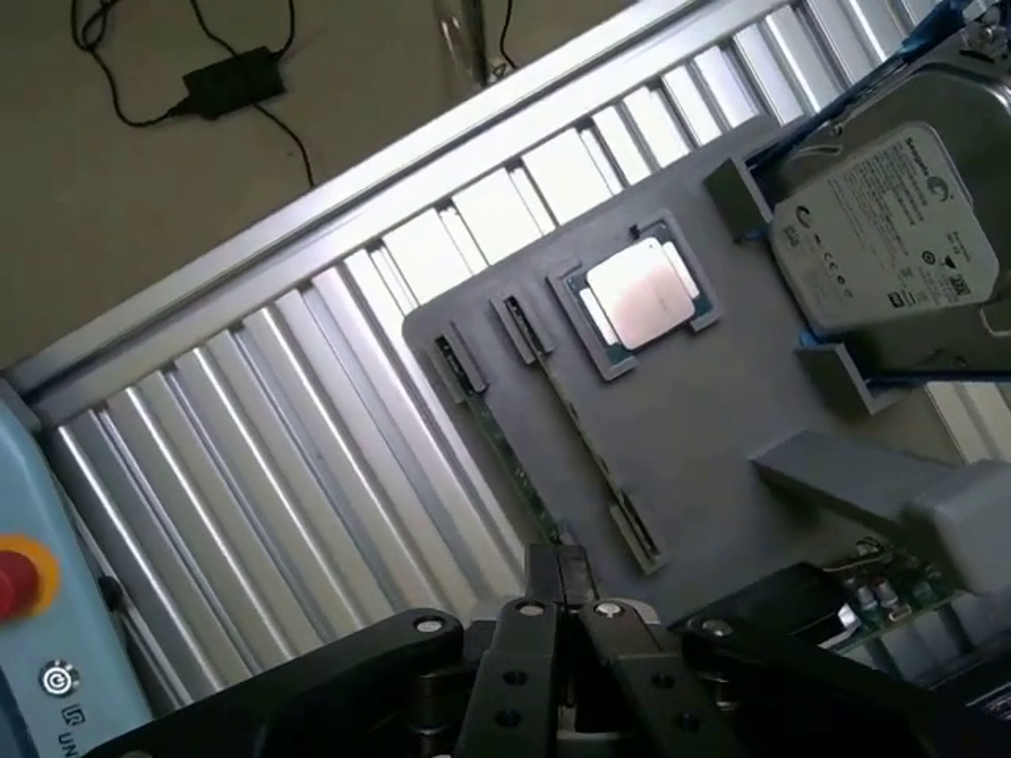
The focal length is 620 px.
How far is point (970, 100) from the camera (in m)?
0.16
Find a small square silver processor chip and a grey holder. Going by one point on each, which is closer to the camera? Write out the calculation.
Small square silver processor chip: pixel (640, 288), depth ≈ 28.6 cm
Grey holder: pixel (950, 512), depth ≈ 16.5 cm
Compare the depths: 16.5 < 28.6
Closer to the camera: grey holder
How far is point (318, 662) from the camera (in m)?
0.09
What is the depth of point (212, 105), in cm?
115.2
